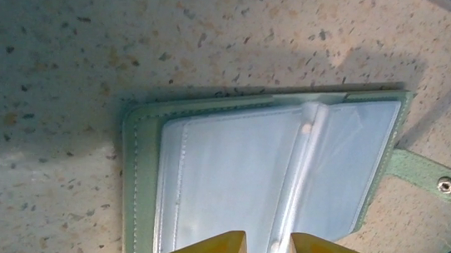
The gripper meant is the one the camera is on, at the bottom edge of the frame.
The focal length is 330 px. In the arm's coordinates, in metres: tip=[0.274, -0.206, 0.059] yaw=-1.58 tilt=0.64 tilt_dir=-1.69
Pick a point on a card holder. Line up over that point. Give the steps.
Card holder: pixel (222, 172)
Going straight down, the gripper lands at: (204, 176)
Offset right in the image: about 0.008 m
Offset up in the image: about -0.001 m
Image right, in the arm's axes = (cos(yaw), sin(yaw)) = (cos(-1.58), sin(-1.58)) = (-0.009, -1.000)
Image up, in the arm's axes = (-sin(yaw), cos(yaw)) = (1.000, -0.009)
Move = offset right * image right + offset up * image up = 0.008 * (-0.009, -1.000) + (-0.001) * (1.000, -0.009) = (-0.001, -0.008) m
Goal = tip + move = (0.274, -0.206) + (-0.001, -0.008) = (0.273, -0.214) m
Length of the move = sqrt((-0.001)^2 + (-0.008)^2) = 0.008 m
Lined up before the move (within 0.02 m)? 0.008 < 0.02, so yes
